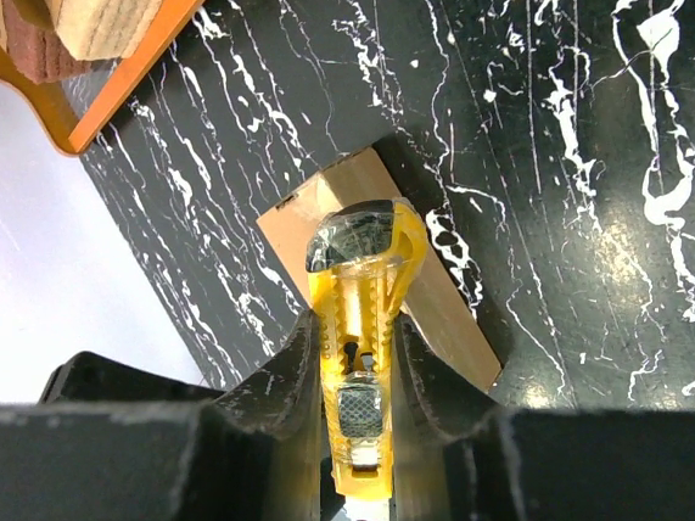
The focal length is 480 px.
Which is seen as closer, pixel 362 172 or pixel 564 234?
pixel 564 234

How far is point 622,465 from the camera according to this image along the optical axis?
3.1cm

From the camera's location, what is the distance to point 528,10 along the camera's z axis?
21.8 centimetres

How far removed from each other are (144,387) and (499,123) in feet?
0.696

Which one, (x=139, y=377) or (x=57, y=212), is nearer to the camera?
(x=139, y=377)

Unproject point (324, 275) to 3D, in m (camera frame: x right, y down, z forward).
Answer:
(-0.006, 0.004, 0.128)

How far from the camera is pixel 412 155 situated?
0.299 m

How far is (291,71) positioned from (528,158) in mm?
177

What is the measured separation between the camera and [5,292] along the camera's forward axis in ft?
2.074

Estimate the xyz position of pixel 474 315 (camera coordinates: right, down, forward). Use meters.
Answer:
(0.088, 0.038, 0.327)

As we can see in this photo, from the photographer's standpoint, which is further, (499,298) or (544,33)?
(499,298)

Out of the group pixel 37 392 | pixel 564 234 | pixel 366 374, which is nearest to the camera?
pixel 366 374

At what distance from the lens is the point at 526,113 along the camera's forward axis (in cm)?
24.0

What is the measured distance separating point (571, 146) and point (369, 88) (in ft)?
0.418

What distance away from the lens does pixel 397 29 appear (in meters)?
0.266

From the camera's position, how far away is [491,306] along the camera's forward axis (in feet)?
1.029

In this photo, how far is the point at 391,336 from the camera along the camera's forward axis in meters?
0.133

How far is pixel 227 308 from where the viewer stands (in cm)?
57.9

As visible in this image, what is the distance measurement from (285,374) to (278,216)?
246mm

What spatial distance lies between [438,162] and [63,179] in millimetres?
605

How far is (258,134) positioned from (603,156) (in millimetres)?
260

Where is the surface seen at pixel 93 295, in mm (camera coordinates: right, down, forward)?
(-365, 50, 696)

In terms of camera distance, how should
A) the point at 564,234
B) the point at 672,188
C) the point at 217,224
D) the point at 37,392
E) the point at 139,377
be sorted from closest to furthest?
the point at 139,377, the point at 672,188, the point at 564,234, the point at 217,224, the point at 37,392
